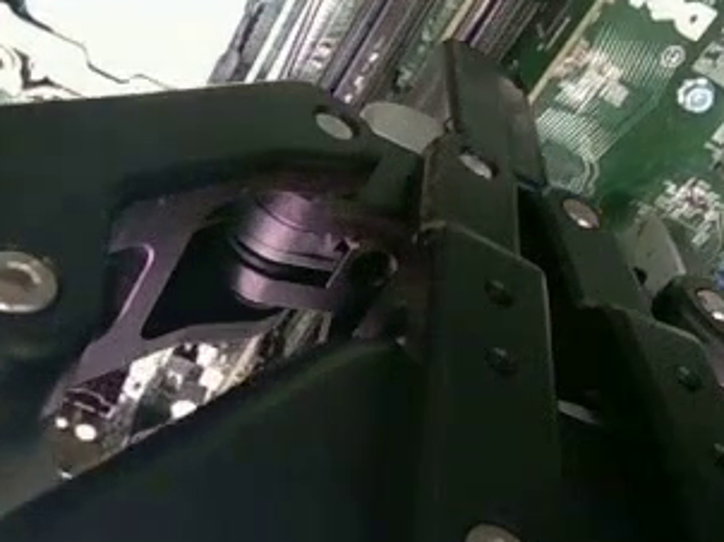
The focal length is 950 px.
distance camera to the spot at pixel (130,281) (centimeters):
10.1
distance camera to the spot at pixel (490,310) (centimeters):
9.4
distance camera to the spot at pixel (41,157) (centimeters):
8.7
distance camera to the spot at pixel (698,459) (centimeters):
8.7
distance camera to the spot at pixel (492,471) (centimeters):
7.4
distance camera to the spot at pixel (303,521) (centimeters):
7.1
camera-to-spot at pixel (605,360) distance (centimeters):
10.4
